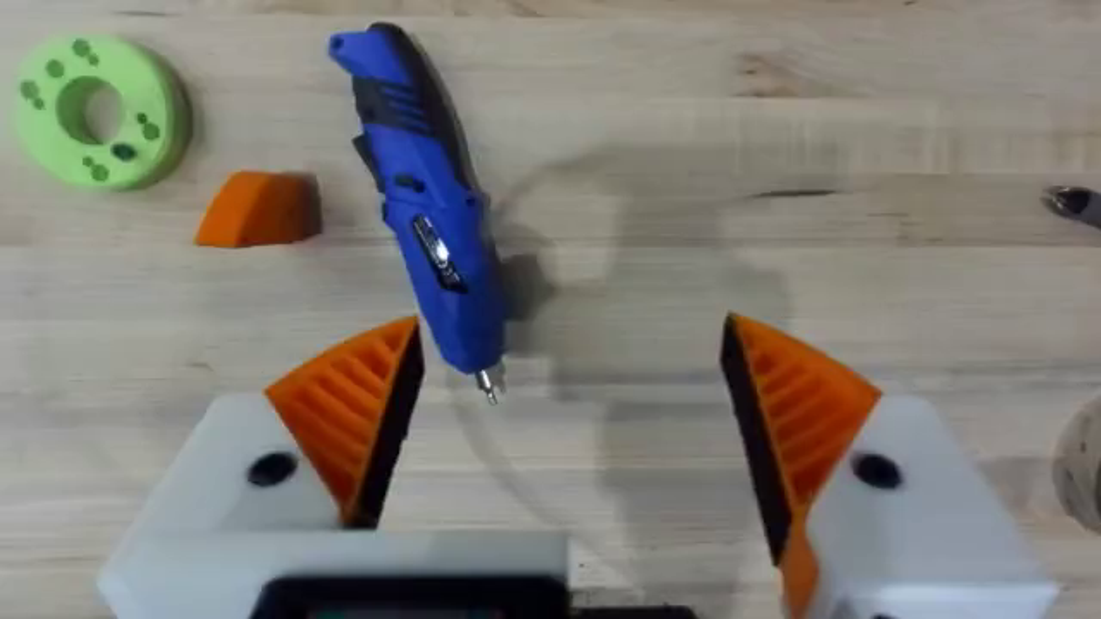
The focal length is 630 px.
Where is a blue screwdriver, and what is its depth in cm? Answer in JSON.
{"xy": [422, 198], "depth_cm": 34.7}
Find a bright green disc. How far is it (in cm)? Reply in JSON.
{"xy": [102, 110], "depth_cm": 37.2}
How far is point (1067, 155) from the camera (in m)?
0.396
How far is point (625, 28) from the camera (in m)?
0.378
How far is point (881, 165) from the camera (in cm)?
39.3
